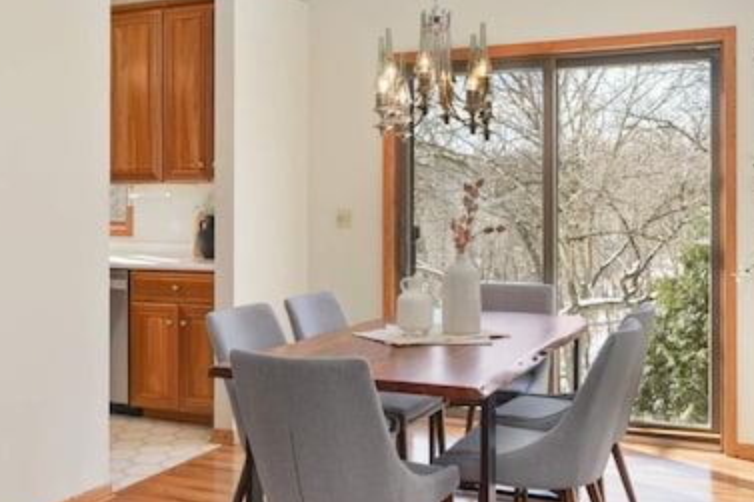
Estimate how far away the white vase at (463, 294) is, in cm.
351.2
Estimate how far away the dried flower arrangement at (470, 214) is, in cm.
341.8
